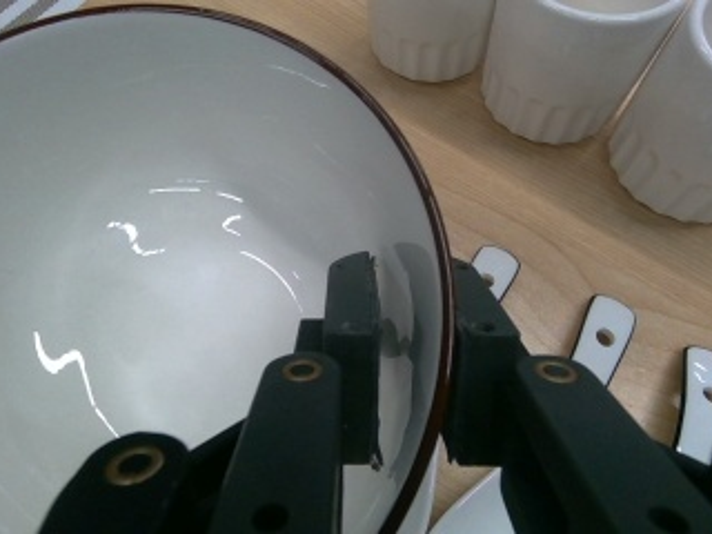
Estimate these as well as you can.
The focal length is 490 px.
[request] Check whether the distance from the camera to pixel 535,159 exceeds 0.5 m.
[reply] no
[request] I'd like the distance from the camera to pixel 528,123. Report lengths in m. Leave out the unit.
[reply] 0.204
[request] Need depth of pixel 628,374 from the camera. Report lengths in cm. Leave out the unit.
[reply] 17.6
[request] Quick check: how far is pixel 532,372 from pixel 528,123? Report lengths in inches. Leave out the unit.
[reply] 6.4
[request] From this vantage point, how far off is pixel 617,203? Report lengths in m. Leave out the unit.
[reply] 0.203
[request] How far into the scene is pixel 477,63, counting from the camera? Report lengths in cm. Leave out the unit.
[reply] 22.6
